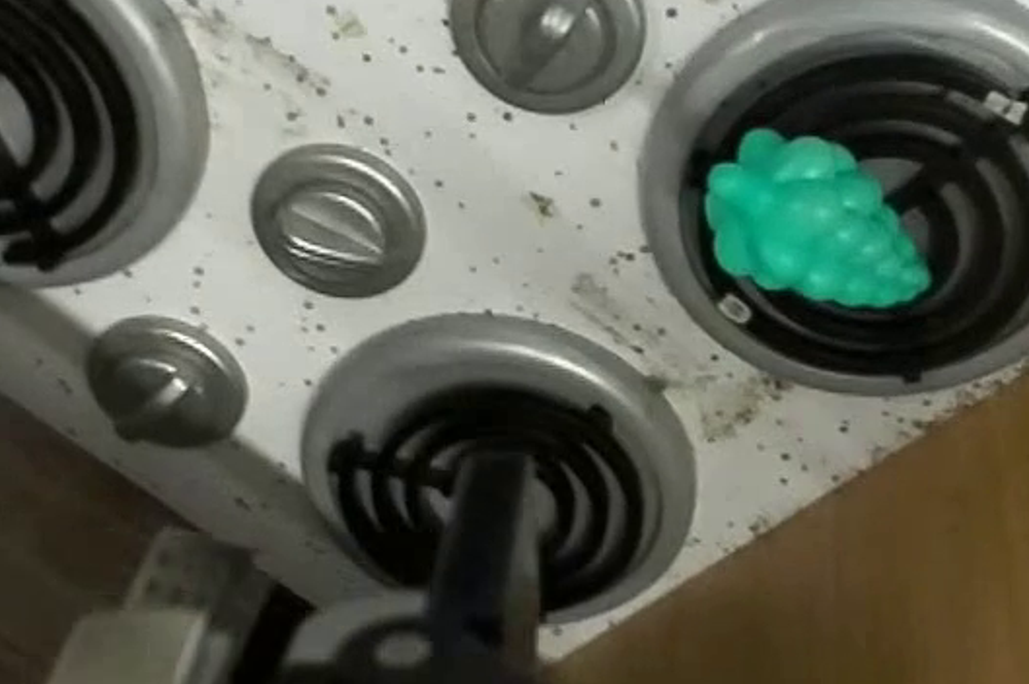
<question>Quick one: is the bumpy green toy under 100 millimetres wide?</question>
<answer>Yep.</answer>
